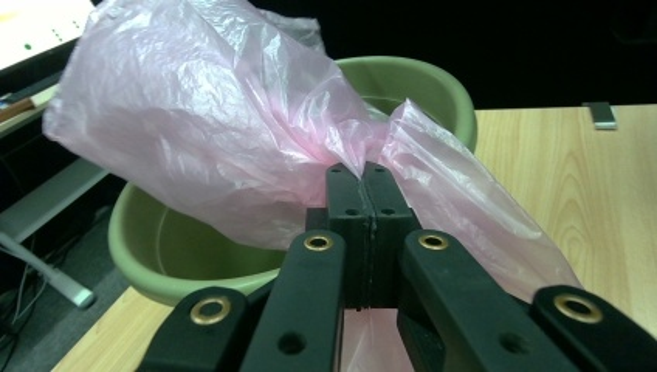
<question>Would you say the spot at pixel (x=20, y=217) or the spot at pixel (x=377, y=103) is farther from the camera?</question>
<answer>The spot at pixel (x=20, y=217).</answer>
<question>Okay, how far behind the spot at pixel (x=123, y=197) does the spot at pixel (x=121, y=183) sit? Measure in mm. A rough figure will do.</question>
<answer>1871 mm.</answer>
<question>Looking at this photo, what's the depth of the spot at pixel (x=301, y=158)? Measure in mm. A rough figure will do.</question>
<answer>104 mm.</answer>
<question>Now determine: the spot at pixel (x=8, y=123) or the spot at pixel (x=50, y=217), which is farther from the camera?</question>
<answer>The spot at pixel (x=50, y=217).</answer>
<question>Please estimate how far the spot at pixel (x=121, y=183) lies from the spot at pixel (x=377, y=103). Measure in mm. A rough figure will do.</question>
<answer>2245 mm.</answer>
